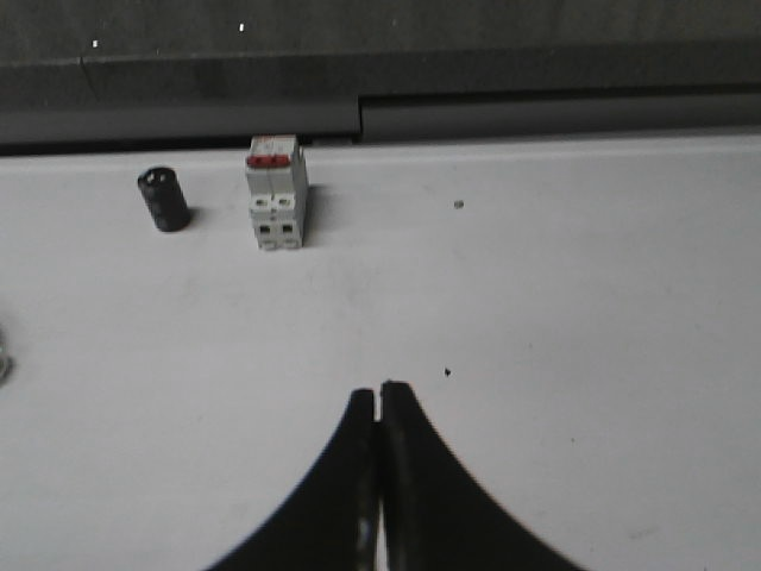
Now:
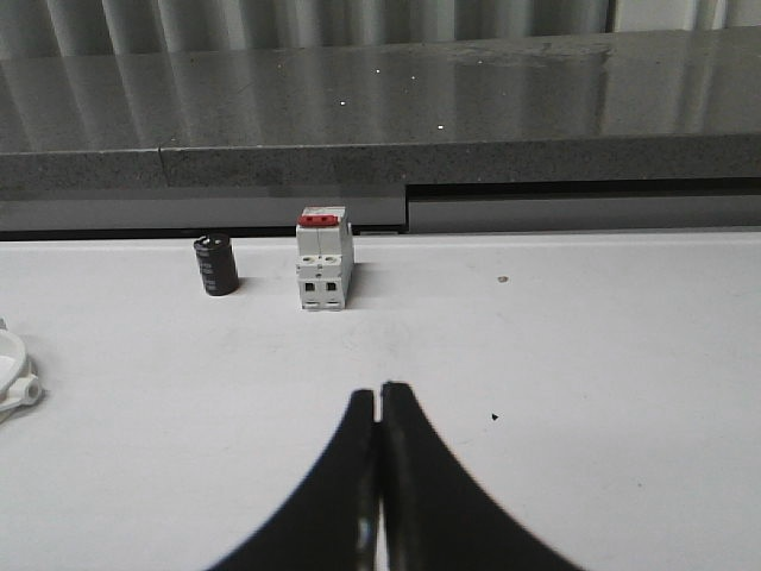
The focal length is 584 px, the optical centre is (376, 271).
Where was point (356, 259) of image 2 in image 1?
[310, 182]
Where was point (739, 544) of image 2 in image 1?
[650, 494]
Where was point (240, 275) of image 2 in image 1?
[190, 205]
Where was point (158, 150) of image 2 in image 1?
[80, 61]
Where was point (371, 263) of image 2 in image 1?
[326, 186]
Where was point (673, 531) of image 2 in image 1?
[597, 483]
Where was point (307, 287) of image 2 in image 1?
[262, 229]
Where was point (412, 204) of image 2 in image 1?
[365, 111]
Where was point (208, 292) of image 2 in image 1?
[159, 228]
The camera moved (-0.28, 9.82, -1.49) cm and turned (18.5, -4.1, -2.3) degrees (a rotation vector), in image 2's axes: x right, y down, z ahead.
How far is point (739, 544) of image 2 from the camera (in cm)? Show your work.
Match in image 1: (650, 494)
Lens distortion: small
Corrected for the turn = (650, 494) rotated by (-18.5, 4.1, 2.3) degrees = (755, 784)
Parallax in y = 784 − 544 = 240 px
Pixels from centre = 784 − 271 = 513 px
Depth = (focal length × move down − pixels from centre × move ahead) / parallax = (584 × 9.82 − 513 × (-1.49)) / 240 = (5734.88 − (-764.37)) / 240 = 6499.25 / 240 = 27.1 cm
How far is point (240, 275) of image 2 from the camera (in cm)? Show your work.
Match in image 1: (190, 205)
Lens distortion: small
Corrected for the turn = (190, 205) rotated by (-18.5, 4.1, 2.3) degrees = (232, 388)
Parallax in y = 388 − 275 = 113 px
Pixels from centre = 388 − 271 = 117 px
Depth = (focal length × move down − pixels from centre × move ahead) / parallax = (584 × 9.82 − 117 × (-1.49)) / 113 = (5734.88 − (-174.33)) / 113 = 5909.21 / 113 = 52.3 cm
